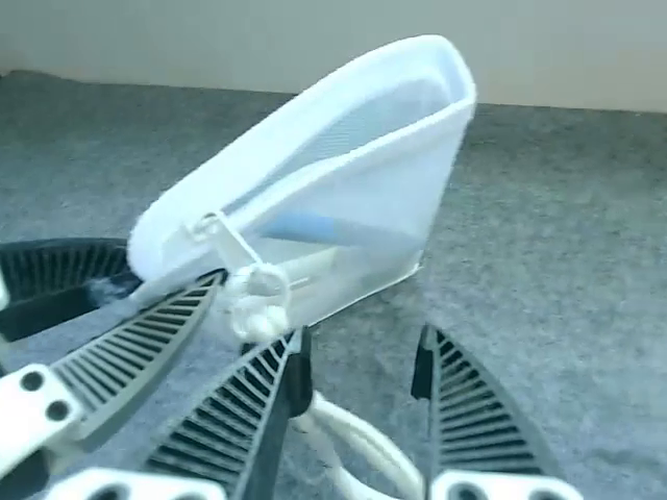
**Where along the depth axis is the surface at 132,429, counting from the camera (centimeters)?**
29.7

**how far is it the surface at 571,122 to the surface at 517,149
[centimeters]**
6.5

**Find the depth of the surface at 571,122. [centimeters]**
44.2

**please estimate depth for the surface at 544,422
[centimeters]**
26.8

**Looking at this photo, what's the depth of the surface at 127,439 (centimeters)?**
29.4

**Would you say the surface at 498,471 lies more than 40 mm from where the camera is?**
Yep.

